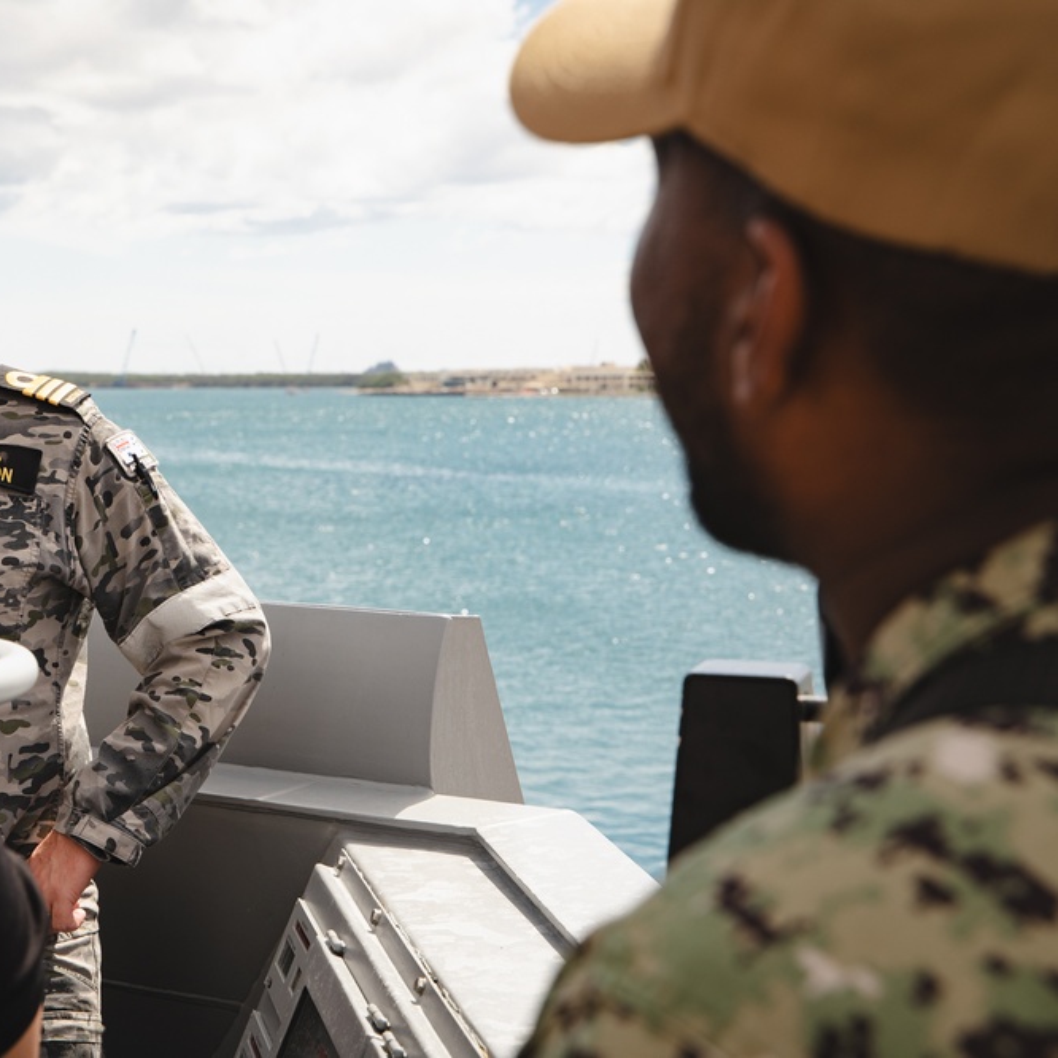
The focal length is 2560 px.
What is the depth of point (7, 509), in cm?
302.1
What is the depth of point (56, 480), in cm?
303.6
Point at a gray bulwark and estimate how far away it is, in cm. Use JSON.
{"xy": [351, 861], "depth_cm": 311.3}
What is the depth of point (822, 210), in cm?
159.7
